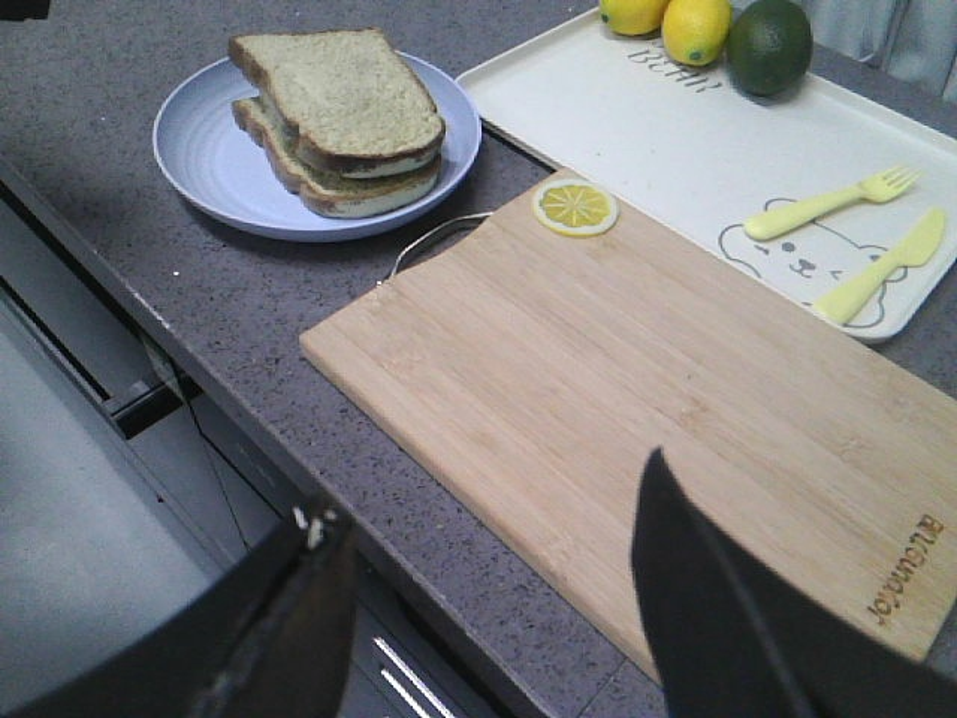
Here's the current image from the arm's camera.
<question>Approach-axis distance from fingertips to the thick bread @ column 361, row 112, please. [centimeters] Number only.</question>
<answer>41.5</answer>
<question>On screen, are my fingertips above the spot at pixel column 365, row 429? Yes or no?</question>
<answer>no</answer>
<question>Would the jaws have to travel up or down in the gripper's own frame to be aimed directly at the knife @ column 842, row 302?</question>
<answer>down</answer>
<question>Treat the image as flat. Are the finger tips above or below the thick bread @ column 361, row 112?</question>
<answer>below</answer>
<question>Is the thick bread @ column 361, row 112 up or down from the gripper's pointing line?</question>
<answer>up</answer>
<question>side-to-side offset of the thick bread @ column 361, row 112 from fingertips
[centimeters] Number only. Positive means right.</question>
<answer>-8.1</answer>
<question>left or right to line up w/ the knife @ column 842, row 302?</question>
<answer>right</answer>
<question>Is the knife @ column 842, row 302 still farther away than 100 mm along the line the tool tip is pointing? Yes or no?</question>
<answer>yes</answer>
